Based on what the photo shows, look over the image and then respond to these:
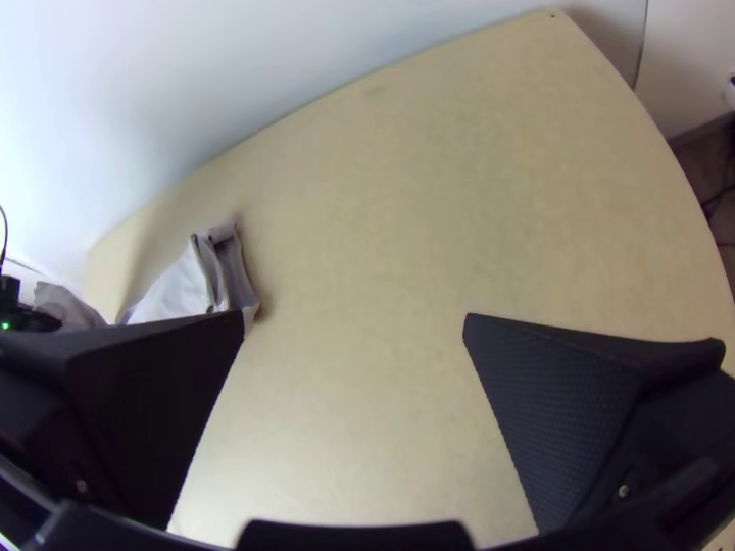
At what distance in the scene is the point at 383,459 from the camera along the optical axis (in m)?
0.323

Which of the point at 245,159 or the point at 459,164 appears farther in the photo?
the point at 245,159

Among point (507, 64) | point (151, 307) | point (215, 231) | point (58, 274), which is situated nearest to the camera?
point (507, 64)

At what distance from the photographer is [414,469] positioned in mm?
307

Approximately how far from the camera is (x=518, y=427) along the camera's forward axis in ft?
0.258

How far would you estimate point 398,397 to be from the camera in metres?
0.334

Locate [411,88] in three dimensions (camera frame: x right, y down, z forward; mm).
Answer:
(61, -246, 414)

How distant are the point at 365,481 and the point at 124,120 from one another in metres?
0.634

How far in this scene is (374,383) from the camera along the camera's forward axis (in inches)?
13.70

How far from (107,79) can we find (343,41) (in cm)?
37.2

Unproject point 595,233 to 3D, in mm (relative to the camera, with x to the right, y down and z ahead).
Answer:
(219, -34, 284)

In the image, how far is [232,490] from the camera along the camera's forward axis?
388 millimetres

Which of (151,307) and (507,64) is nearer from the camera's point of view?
(507,64)

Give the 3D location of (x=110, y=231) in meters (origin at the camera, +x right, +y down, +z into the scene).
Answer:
(-0.652, -0.093, 0.715)

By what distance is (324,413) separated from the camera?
1.188 ft

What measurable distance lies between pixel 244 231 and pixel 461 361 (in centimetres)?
34.6

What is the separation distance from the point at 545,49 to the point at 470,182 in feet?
0.731

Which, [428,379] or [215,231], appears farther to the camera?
[215,231]

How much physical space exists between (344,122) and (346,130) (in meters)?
0.015

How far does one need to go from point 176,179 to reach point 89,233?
1.171 feet

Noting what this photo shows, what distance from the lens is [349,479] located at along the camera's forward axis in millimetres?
331

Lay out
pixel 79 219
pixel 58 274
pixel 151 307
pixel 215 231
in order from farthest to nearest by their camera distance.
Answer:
pixel 58 274 > pixel 79 219 > pixel 151 307 > pixel 215 231

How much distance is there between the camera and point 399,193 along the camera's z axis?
387mm
